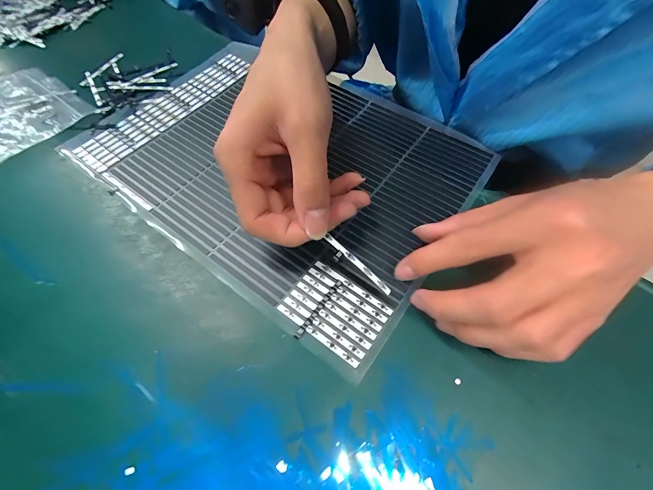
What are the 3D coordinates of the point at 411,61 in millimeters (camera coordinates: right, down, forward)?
(82, -176, 300)

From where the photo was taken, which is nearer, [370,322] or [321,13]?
[370,322]

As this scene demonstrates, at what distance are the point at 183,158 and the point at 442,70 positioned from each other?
23.4 centimetres

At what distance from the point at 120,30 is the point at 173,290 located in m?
0.400

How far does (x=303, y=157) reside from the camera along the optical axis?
177 millimetres

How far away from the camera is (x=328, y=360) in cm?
18.4

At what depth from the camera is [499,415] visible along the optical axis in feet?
0.563

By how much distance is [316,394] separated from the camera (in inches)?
6.91

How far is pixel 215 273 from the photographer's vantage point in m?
0.213

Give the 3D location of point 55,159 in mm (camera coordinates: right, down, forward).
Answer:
(-225, -71, 259)

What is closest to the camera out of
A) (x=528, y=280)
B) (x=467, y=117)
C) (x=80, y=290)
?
(x=528, y=280)

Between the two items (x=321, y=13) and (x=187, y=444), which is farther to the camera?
(x=321, y=13)

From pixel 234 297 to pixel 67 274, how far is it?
0.383ft

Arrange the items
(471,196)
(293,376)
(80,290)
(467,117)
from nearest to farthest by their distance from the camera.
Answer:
(293,376) < (80,290) < (471,196) < (467,117)

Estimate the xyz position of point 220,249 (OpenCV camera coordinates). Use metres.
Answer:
(-0.075, 0.003, 0.223)

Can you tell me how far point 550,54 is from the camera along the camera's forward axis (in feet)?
0.650

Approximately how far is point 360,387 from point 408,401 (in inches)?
1.07

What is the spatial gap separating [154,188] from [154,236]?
47 mm

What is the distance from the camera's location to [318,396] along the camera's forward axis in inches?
6.88

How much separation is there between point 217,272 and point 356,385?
0.116 meters

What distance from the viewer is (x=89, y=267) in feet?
0.708

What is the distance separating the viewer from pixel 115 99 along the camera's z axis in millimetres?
306

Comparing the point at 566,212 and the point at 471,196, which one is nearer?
the point at 566,212
